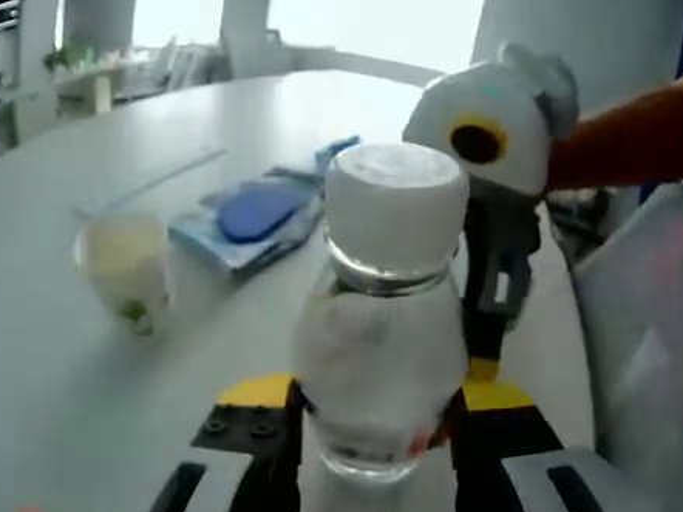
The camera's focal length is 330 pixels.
Of the packet near (260, 209) and point (360, 76), which has the smaller depth?
Answer: The packet near (260, 209)
Of point (323, 33) and point (354, 92), which has the smaller depth?
Answer: Point (354, 92)
Of point (584, 25) and point (448, 279), which has the smaller depth?
Answer: Point (448, 279)
Of point (470, 290) and point (532, 31), which has the smaller depth?
Answer: Point (470, 290)
Point (448, 279) to the packet near (260, 209), how far (feet)? No need to be exact.
Answer: Approx. 1 foot
Please determine how far apart point (354, 92) and point (323, 33) are. [feet] No need to be exact.
Answer: Approx. 5 feet
How far apart are point (360, 76) and point (532, 31) in real space, point to point (feet)? No need to be exact.
Answer: Approx. 4 feet
Now find how far point (470, 290) is from point (584, 25). [feet] No need to be exact.
Answer: Approx. 8 feet
